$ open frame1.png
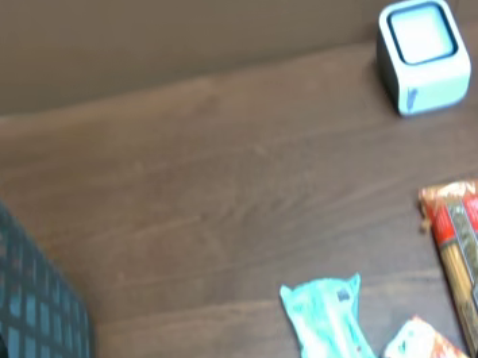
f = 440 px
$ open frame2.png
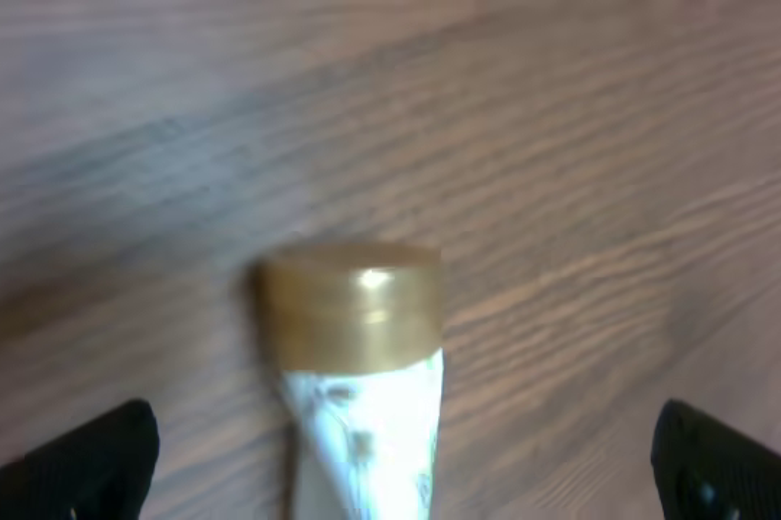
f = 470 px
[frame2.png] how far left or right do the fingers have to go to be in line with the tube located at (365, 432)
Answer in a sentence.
The left-right offset of the tube located at (365, 432) with respect to the end effector is 7 millimeters to the left.

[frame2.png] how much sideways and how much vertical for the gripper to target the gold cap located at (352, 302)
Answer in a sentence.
The planar move that aligns the end effector with the gold cap located at (352, 302) is 11 millimeters to the left and 9 millimeters up.

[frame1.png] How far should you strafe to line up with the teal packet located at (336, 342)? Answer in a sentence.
The off-center distance of the teal packet located at (336, 342) from the gripper centerline is 97 millimeters to the right.

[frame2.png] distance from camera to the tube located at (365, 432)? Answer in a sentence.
The camera sees the tube located at (365, 432) at a depth of 123 millimeters.

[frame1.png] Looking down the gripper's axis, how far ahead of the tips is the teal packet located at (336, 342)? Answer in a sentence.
Moving straight along its axis, the tool tip reaches the level of the teal packet located at (336, 342) after 243 millimeters.

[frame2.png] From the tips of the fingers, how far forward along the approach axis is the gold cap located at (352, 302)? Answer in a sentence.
Measured along the approach axis, the fingertips are short of the gold cap located at (352, 302) by 33 millimeters.

